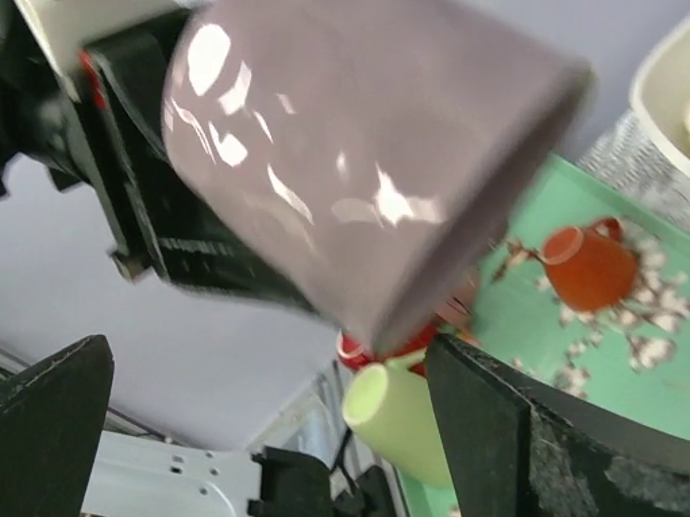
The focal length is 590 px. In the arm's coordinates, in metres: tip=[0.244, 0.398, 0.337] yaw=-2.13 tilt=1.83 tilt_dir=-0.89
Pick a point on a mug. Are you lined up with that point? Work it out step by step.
Mug: pixel (586, 258)
Spot straight below the gripper: below the picture
Gap right in the picture ≈ 0.073 m
Gap up in the picture ≈ 0.289 m
Picture right, in the arm's axes = (cos(yaw), sin(yaw)) = (cos(-2.13), sin(-2.13)) = (-0.531, -0.848)
Picture up, in the arm's axes = (-sin(yaw), cos(yaw)) = (0.848, -0.531)
Move = gap right · picture right + gap up · picture up = 0.073 · (-0.531, -0.848) + 0.289 · (0.848, -0.531) = (0.206, -0.215) m
Goal = tip + move = (0.244, 0.398) + (0.206, -0.215) = (0.450, 0.183) m
Length of the move = √(0.206² + (-0.215)²) = 0.298 m
Lined up (within 0.02 m)? 0.298 ≥ 0.02, so no
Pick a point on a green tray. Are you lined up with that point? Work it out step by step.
Green tray: pixel (658, 359)
Spot straight below the gripper: below the picture
Gap right in the picture ≈ 0.056 m
Gap up in the picture ≈ 0.214 m
Picture right, in the arm's axes = (cos(yaw), sin(yaw)) = (cos(-2.13), sin(-2.13)) = (-0.531, -0.848)
Picture up, in the arm's axes = (-sin(yaw), cos(yaw)) = (0.848, -0.531)
Move = gap right · picture right + gap up · picture up = 0.056 · (-0.531, -0.848) + 0.214 · (0.848, -0.531) = (0.152, -0.161) m
Goal = tip + move = (0.244, 0.398) + (0.152, -0.161) = (0.396, 0.237) m
Length of the move = √(0.152² + (-0.161)²) = 0.221 m
Lined up (within 0.02 m)? 0.221 ≥ 0.02, so no
